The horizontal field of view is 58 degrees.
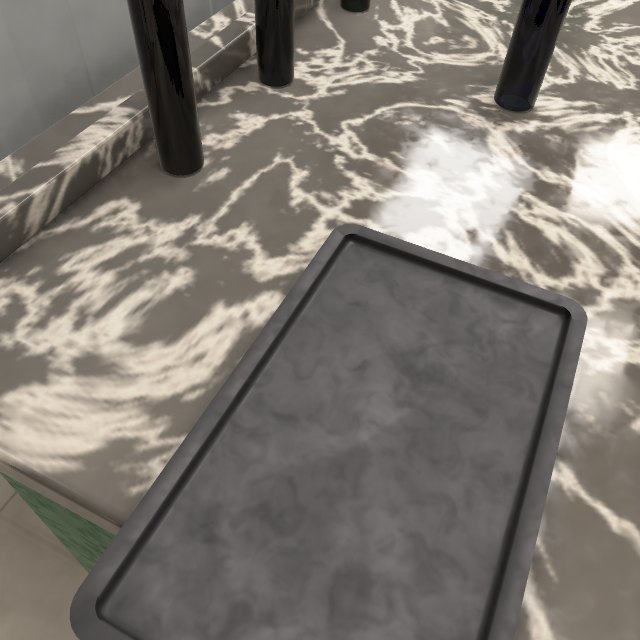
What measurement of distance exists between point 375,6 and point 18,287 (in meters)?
0.904

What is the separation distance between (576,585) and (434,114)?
0.697 m

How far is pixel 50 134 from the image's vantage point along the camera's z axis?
828 mm

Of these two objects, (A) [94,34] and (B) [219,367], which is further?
(A) [94,34]

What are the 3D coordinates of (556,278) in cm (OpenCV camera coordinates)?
(28.2, -4.9, 68.7)

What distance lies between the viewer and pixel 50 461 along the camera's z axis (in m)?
0.512

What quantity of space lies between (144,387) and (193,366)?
51mm

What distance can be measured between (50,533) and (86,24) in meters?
1.278

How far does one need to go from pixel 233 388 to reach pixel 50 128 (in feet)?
1.791

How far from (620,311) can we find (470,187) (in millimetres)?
258

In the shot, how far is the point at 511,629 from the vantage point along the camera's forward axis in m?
0.426

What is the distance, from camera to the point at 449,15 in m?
1.145

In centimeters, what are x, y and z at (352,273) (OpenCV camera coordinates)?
(3.8, -5.4, 66.9)

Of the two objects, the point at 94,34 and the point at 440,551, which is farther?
the point at 94,34

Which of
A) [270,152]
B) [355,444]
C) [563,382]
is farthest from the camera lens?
[270,152]

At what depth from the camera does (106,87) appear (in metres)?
0.987

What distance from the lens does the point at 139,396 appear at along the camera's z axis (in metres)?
0.559

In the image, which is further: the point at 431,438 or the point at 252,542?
the point at 431,438

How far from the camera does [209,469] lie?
1.666 ft

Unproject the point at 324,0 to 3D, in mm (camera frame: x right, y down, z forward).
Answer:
(9, -645, 1164)

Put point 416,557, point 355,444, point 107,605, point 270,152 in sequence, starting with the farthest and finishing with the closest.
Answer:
1. point 270,152
2. point 355,444
3. point 416,557
4. point 107,605

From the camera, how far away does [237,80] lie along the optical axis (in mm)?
948

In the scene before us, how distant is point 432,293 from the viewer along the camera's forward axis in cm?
65.5
